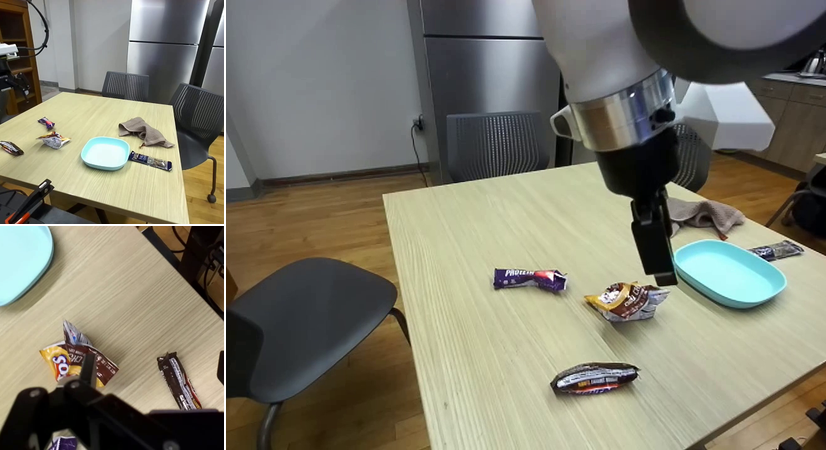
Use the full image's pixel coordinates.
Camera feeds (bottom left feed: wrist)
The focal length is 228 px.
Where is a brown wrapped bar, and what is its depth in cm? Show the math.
Pixel: (178, 381)
Endpoints: (169, 387), (188, 378)
Apparent span = sqrt((188 - 169)**2 + (387 - 378)**2) = 21 px
Physical span ~ 3.3 cm
Distance = focal length * physical span / apparent span = 228 * 3.3 / 21 = 35.8 cm
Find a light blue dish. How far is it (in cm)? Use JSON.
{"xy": [2, 260], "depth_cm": 42.7}
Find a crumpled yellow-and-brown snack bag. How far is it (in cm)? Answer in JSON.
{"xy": [75, 356], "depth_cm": 34.1}
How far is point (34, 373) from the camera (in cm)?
39.9
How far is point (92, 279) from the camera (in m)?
0.399
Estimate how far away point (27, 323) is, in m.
0.410
